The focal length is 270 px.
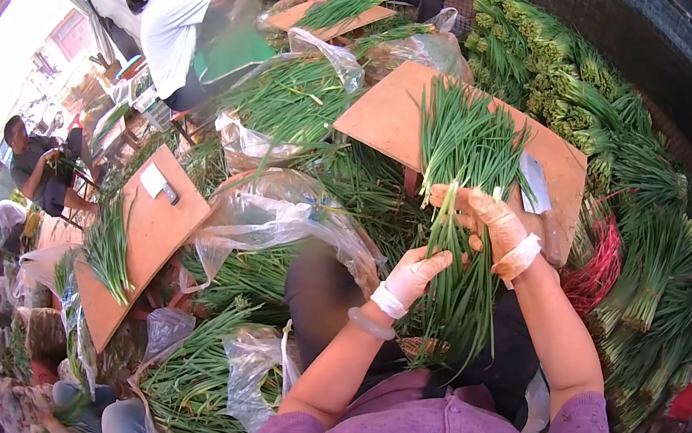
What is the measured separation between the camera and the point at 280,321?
2.390 ft

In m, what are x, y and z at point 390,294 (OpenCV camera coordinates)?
(0.057, 0.101, 0.338)

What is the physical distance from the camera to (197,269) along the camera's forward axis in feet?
2.487

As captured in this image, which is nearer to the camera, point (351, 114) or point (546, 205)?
point (546, 205)

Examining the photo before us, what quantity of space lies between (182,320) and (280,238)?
0.386 meters

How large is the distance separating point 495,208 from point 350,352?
0.253 metres

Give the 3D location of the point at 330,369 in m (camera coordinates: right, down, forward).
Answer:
(-0.021, 0.200, 0.314)

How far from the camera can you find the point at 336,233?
0.656 m

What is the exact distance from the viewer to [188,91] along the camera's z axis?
3.169 ft

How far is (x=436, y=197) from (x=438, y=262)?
0.275 ft

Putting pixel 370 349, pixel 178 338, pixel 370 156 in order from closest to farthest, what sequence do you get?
pixel 370 349
pixel 178 338
pixel 370 156

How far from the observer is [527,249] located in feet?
0.827

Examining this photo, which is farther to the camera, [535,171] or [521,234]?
[535,171]

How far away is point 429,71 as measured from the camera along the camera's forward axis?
2.450 feet

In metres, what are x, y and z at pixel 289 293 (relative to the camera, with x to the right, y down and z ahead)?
(-0.115, 0.156, 0.527)

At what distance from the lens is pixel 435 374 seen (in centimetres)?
36.5

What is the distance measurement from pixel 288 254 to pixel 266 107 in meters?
0.490

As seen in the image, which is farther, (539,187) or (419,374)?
(539,187)

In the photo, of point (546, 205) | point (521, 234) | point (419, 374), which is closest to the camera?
point (521, 234)

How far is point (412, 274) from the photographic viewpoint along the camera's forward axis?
332mm

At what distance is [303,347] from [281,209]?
1.064 ft

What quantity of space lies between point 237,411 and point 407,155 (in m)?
0.719

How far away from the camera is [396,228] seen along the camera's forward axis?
0.814 metres
